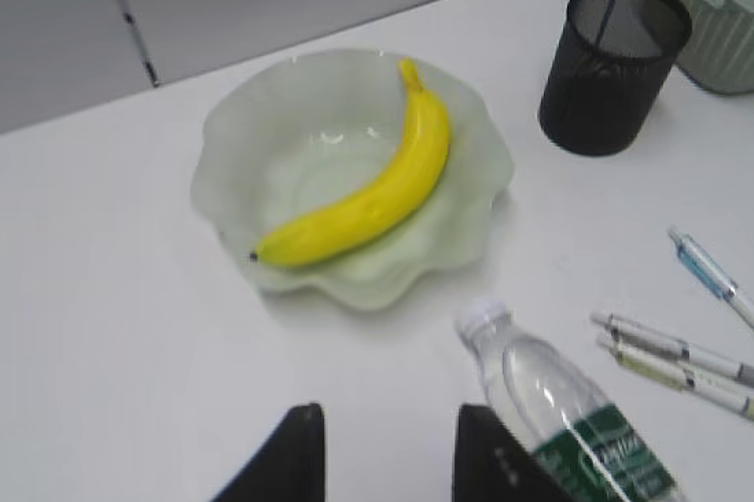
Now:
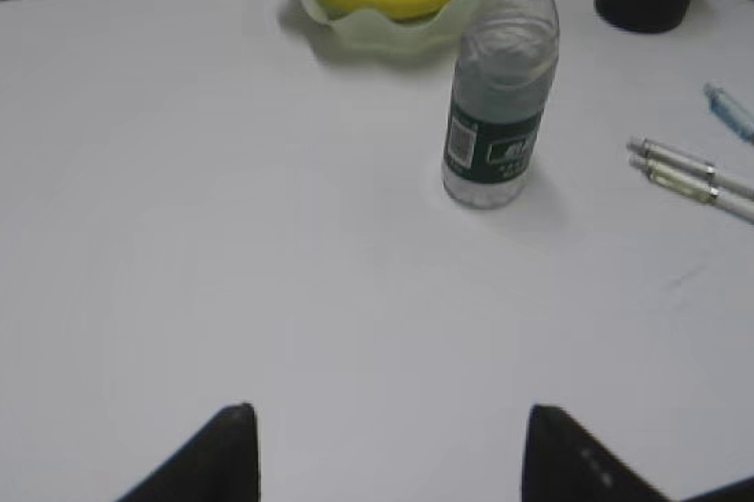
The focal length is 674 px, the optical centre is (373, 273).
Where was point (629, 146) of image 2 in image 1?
[595, 320]
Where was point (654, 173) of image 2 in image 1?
[624, 358]
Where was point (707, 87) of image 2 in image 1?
[673, 231]
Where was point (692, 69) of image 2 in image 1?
[653, 200]
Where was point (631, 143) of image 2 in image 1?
[596, 318]
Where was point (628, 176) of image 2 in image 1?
[599, 362]
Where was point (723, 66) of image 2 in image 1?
[685, 192]
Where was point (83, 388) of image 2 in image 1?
out of view
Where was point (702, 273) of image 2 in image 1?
[688, 491]
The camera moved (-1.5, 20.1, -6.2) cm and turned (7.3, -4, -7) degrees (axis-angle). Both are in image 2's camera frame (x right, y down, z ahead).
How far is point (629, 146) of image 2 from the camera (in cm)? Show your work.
Match in image 1: (595, 320)
Lens distortion: small
With the camera's turn undone = (595, 320) rotated by (-7.3, 4, 7) degrees = (640, 441)
Parallax in y = 441 - 146 = 295 px
Pixels from centre = 441 - 273 = 168 px
Depth = (focal length · move down - pixels from centre · move ahead) / parallax = (674 · 20.1 - 168 · (-6.2)) / 295 = (13547.4 - (-1041.6)) / 295 = 14589 / 295 = 49.5 cm
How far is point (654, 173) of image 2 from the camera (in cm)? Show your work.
Match in image 1: (624, 358)
Lens distortion: small
With the camera's turn undone = (624, 358) rotated by (-7.3, 4, 7) degrees = (669, 486)
Parallax in y = 486 - 173 = 313 px
Pixels from centre = 486 - 273 = 213 px
Depth = (focal length · move down - pixels from centre · move ahead) / parallax = (674 · 20.1 - 213 · (-6.2)) / 313 = (13547.4 - (-1320.6)) / 313 = 14868 / 313 = 47.5 cm
